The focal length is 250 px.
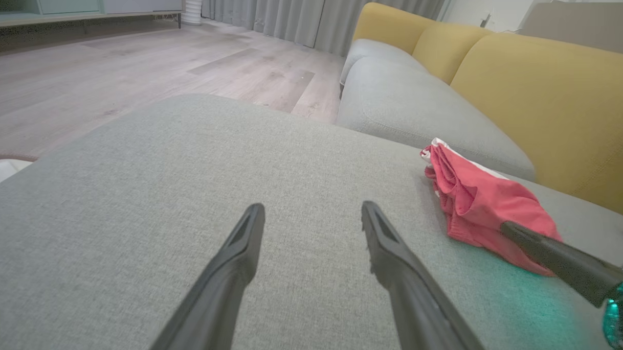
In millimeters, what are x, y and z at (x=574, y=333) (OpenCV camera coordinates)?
(244, 146, 207)

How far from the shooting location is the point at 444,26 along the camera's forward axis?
1.996 meters

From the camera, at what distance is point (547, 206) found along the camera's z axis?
1.278 feet

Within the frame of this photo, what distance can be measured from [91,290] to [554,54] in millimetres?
1304

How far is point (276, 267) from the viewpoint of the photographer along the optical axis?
0.201 m

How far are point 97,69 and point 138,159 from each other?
5.133ft

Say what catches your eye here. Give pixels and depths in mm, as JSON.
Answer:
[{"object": "garment", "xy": [484, 203], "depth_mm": 244}]

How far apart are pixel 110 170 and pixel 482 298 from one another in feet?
1.251

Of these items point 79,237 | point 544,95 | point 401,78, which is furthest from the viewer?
point 401,78

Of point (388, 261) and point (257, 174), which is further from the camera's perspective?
point (257, 174)

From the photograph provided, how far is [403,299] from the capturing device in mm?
67

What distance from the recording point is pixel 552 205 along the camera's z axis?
0.399m

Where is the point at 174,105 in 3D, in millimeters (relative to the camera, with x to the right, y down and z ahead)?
(-226, -116, 414)

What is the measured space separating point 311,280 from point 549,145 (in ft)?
2.976

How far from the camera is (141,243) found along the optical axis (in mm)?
194

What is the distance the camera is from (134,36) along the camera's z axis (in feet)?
6.686

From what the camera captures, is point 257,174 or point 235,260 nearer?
point 235,260

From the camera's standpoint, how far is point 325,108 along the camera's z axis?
65.64 inches
